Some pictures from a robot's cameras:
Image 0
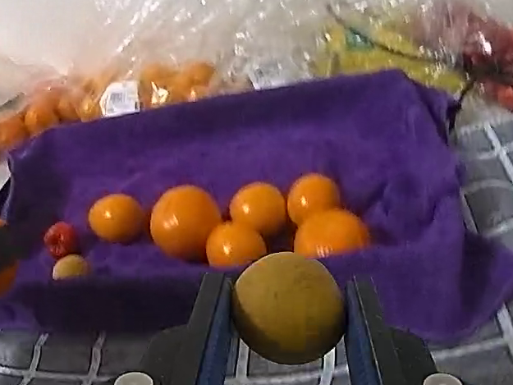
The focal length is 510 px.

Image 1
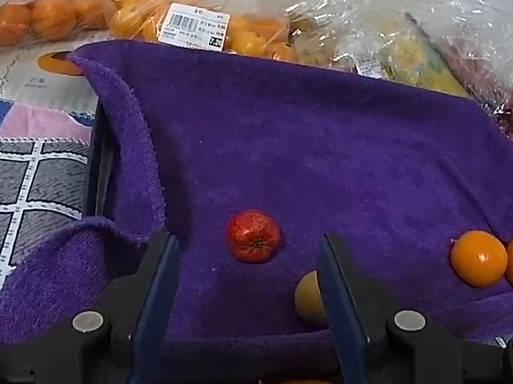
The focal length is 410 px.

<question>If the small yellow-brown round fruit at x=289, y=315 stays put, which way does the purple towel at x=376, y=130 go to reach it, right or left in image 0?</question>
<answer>left</answer>
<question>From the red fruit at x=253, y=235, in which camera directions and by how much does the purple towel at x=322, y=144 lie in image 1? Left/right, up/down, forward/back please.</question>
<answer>right by 50 mm, up by 40 mm and forward by 103 mm</answer>
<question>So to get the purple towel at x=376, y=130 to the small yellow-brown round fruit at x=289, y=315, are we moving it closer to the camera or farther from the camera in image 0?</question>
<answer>closer</answer>
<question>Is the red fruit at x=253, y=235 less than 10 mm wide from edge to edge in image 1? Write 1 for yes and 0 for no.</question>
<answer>0</answer>
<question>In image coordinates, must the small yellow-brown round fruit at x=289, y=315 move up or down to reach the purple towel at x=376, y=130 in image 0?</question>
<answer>up</answer>
